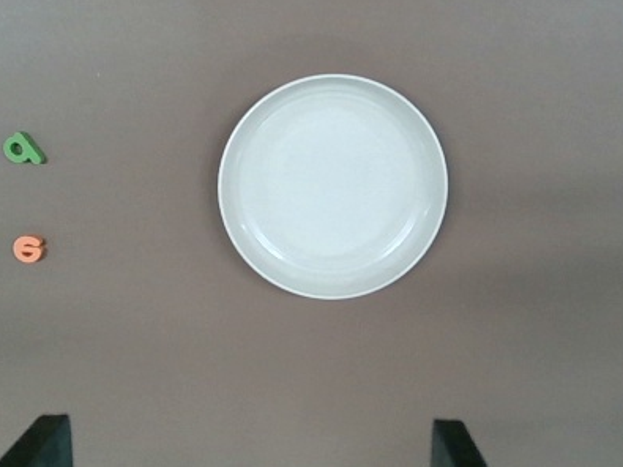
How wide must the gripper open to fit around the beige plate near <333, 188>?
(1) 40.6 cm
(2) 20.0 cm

(2) 20.0 cm

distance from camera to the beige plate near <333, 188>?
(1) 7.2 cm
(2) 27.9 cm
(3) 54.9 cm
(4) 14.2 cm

(3) 54.9 cm

